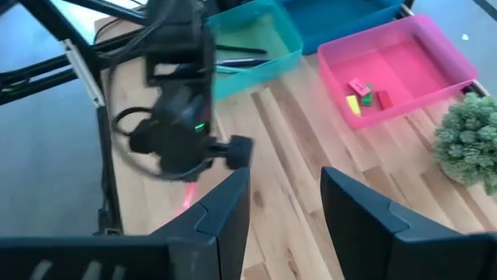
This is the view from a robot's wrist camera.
### The round spiky green plant, left of the hand or right of it?
From what I can see, right.

### if the hand moves 500 mm straight ahead, does it still fall short of the round spiky green plant
True or false?
False.

